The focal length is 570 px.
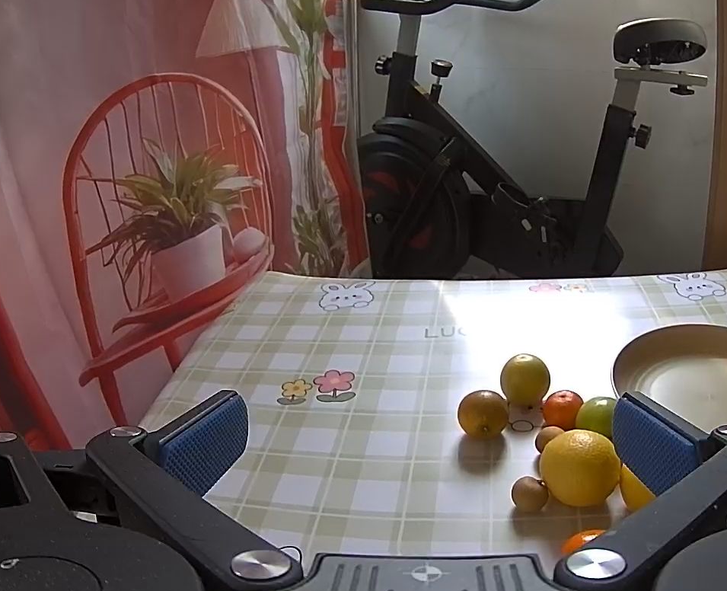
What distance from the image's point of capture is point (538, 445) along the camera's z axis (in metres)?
0.426

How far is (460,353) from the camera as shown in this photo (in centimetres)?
58.4

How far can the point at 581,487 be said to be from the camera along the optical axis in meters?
0.355

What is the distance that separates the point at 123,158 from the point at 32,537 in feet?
2.422

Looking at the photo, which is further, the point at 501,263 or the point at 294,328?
the point at 501,263

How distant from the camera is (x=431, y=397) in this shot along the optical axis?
1.720 ft

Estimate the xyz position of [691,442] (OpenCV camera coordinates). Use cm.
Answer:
(6.6, 3.1, 9.9)

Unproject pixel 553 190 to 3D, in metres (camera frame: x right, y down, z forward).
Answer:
(0.536, -0.299, 1.539)

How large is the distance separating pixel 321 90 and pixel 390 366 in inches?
33.81

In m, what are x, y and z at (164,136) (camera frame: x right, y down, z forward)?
(-0.290, -0.223, 0.765)

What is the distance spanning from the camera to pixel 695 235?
4.436 ft

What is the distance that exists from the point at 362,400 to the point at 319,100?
2.869ft

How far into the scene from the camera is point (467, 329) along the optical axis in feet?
2.049

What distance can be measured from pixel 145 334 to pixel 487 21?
122.3 cm

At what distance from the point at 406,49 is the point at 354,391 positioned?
41.26 inches

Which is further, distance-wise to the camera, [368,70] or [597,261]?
[368,70]

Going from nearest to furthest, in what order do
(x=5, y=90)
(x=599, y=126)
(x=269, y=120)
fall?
1. (x=5, y=90)
2. (x=269, y=120)
3. (x=599, y=126)

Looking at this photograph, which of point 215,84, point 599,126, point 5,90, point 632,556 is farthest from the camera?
point 599,126

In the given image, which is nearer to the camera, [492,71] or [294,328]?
[294,328]

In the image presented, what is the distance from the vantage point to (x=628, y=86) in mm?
1028

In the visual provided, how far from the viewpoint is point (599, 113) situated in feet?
4.474

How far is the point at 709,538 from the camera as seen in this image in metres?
0.058

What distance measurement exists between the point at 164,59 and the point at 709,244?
0.879m
